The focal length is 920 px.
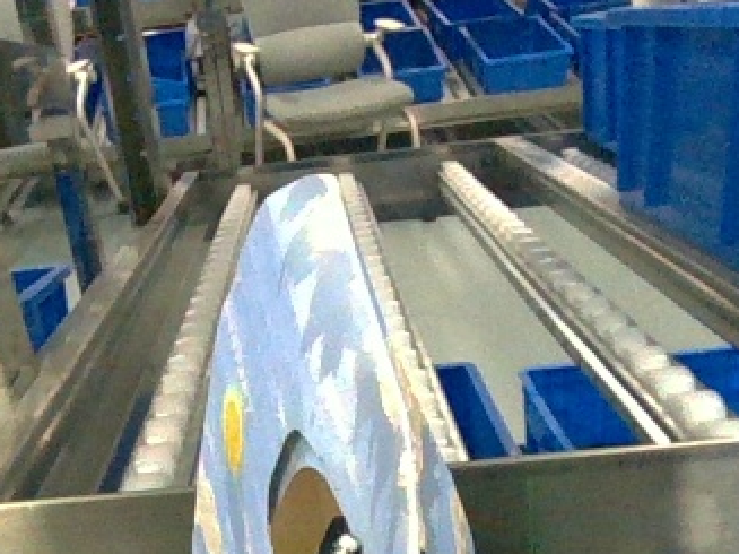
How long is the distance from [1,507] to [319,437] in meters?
0.35

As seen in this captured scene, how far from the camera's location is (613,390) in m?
0.61

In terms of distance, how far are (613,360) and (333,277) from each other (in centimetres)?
53.1

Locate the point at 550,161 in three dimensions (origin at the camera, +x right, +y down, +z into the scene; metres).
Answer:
(0.219, -0.141, 1.163)

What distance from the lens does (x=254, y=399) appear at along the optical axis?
0.473ft

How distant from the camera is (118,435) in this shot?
56.8 cm

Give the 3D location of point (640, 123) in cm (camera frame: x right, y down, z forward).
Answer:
(23.5, -13.4, 83.7)

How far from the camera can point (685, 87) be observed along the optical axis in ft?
2.43

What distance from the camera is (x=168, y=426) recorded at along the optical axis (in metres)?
0.54

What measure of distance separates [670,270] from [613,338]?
0.13 metres

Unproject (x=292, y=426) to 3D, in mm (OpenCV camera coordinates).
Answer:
(-11, 21, 124)

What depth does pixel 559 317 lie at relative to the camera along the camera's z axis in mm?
719

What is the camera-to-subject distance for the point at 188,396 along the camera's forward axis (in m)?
0.58

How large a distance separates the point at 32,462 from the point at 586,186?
2.300ft

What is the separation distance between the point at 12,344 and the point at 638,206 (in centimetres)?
56.9

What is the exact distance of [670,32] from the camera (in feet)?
2.45

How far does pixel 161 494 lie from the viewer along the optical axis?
15.97 inches

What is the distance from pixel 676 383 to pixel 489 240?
405mm
